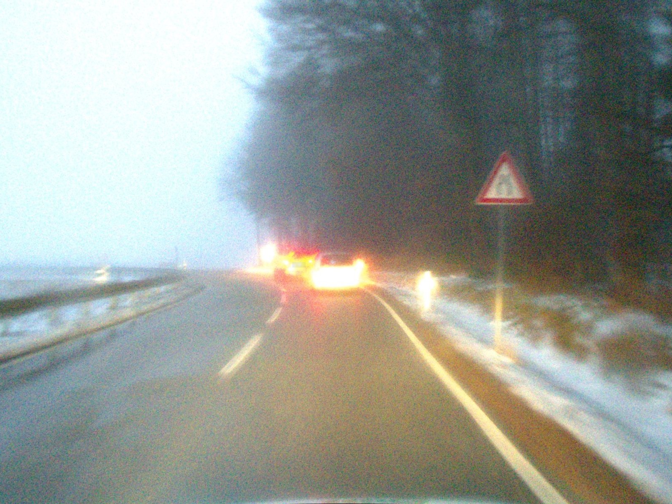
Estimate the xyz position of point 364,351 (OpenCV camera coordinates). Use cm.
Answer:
(44, 146, 1050)

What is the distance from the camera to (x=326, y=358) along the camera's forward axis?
9699 millimetres

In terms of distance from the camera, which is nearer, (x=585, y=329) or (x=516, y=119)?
(x=585, y=329)

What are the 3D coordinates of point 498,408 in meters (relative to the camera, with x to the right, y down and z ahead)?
(1.61, 1.48, 6.75)

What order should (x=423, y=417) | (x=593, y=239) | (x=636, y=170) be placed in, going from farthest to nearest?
(x=593, y=239) > (x=636, y=170) > (x=423, y=417)

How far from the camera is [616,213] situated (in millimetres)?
14964

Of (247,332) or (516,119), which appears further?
(516,119)

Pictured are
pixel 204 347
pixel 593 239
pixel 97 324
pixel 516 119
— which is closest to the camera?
pixel 204 347

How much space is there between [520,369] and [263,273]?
45918 millimetres

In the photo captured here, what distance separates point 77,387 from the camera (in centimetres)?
765

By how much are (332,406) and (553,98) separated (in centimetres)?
1156

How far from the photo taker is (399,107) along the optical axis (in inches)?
1724

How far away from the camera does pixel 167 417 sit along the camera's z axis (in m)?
6.36

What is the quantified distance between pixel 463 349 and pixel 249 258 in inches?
1747

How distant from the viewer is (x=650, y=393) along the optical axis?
324 inches

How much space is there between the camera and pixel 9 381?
315 inches

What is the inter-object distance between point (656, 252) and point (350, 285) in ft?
34.1

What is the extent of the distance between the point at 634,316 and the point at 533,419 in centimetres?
792

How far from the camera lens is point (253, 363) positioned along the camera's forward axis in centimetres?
921

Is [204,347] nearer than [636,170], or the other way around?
[204,347]

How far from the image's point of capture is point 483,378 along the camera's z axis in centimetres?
804

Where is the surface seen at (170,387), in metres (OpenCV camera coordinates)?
(-1.86, 1.45, 7.63)

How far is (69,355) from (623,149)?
1149 cm
